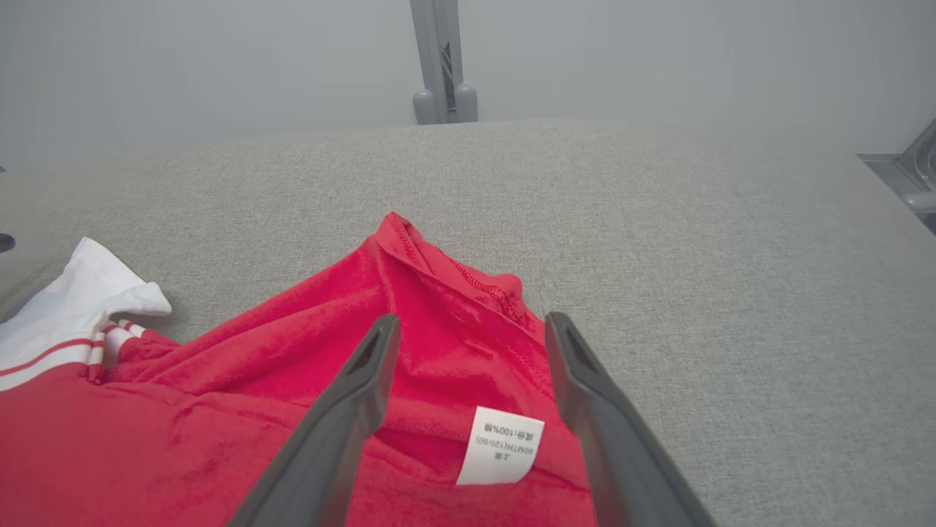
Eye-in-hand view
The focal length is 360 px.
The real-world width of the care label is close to 1 inch.
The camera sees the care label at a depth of 5 inches.
